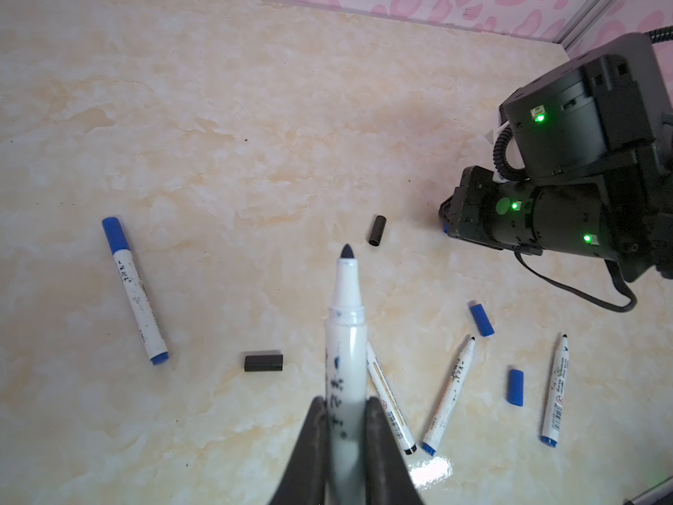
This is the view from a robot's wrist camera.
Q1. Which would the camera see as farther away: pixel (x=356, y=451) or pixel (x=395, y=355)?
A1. Pixel (x=395, y=355).

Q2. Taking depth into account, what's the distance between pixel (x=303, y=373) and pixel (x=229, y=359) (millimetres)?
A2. 71 millimetres

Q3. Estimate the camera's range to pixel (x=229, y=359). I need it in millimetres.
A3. 266 millimetres, roughly.

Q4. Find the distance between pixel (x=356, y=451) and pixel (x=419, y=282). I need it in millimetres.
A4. It's about 274 millimetres.

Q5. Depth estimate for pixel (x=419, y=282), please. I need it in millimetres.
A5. 337 millimetres.

